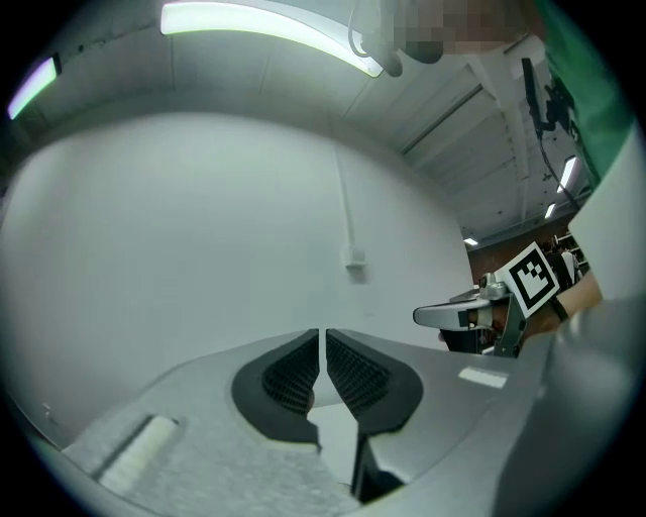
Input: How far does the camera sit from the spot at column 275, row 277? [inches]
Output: about 20.9 inches
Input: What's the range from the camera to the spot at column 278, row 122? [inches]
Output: about 31.4 inches
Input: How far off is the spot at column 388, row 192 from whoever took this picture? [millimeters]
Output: about 1041 millimeters
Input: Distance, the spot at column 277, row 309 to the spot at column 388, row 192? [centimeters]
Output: about 107.3 centimeters
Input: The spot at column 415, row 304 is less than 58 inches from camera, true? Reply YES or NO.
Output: YES
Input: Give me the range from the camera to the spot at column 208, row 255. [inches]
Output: about 17.7 inches
